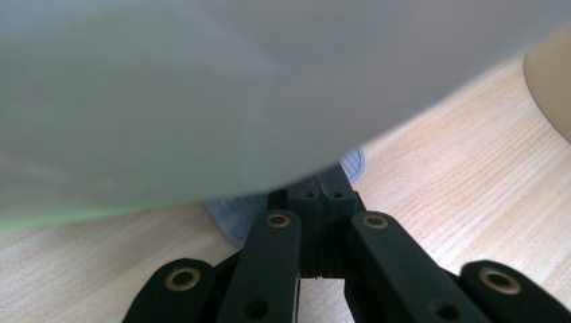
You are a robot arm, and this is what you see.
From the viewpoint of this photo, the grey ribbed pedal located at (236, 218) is 4.1 in away.
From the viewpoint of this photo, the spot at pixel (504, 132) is 6.6 in away.
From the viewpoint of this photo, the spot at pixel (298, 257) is 2.4 in away.
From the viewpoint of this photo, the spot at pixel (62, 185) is 4.6 in away.
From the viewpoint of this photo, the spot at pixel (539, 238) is 5.3 in away.
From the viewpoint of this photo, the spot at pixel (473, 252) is 5.0 in away.
